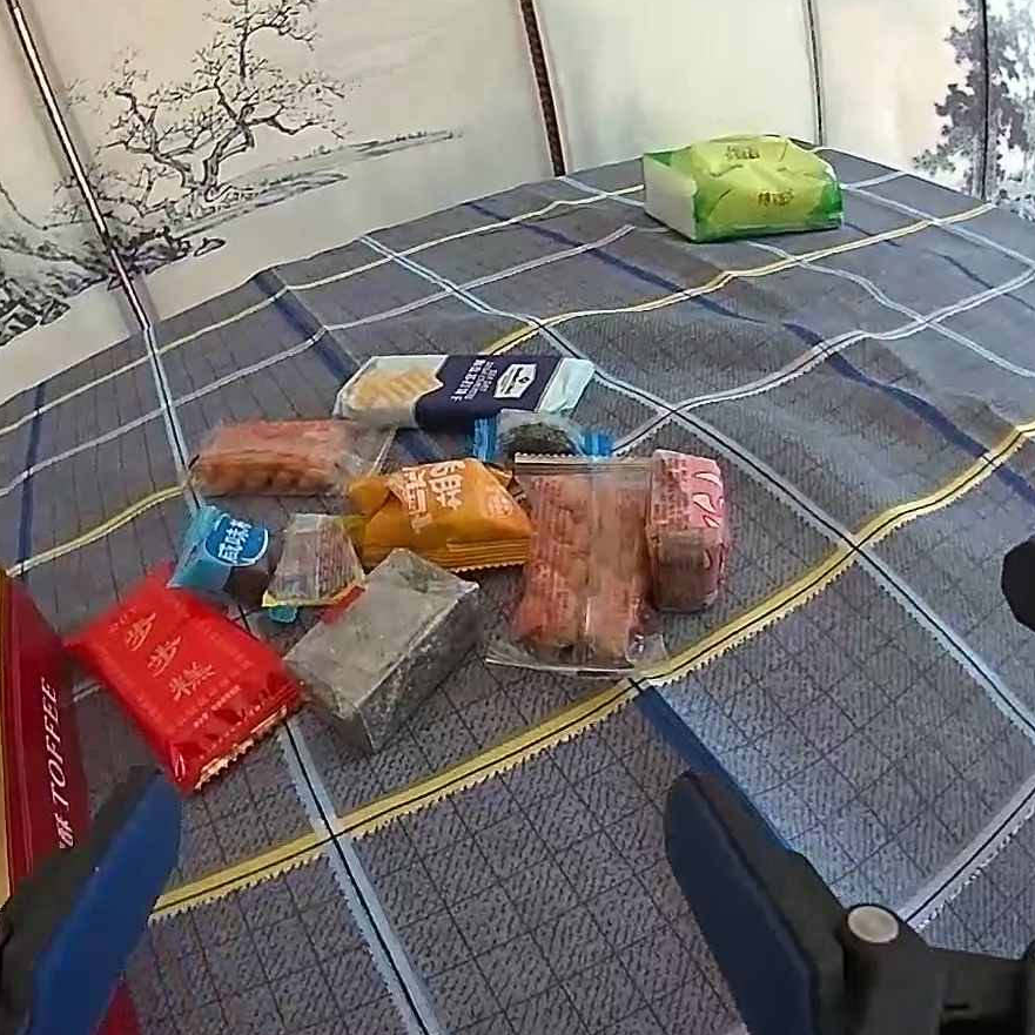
If the image were flipped top-to-bottom, would the green tissue pack lie to the left or right of the grey-green block at (x=388, y=657)?
right
Measuring distance in pixels from the image's bottom edge, which of the orange packet at (x=441, y=516) or the red packet at (x=182, y=674) is closer?
the red packet
Does moving the green tissue pack rightward, as the camera sees it, eat into the gap between it and the red packet at (x=182, y=674)?
no
Held up at the same distance, which would hide a larger area of the wall behind it, the green tissue pack or the pink packet at (x=690, y=528)?
the green tissue pack
If the gripper drifted off the pink packet at (x=690, y=528) and ended up over the orange packet at (x=441, y=516), which way did it drift, left or right?
left
If the red packet at (x=182, y=674) is tapped gently on its right side as the camera sees it, so it shifts a bit, are the pink packet at (x=690, y=528) and the red packet at (x=182, y=674) closer together or further apart afterwards?
further apart
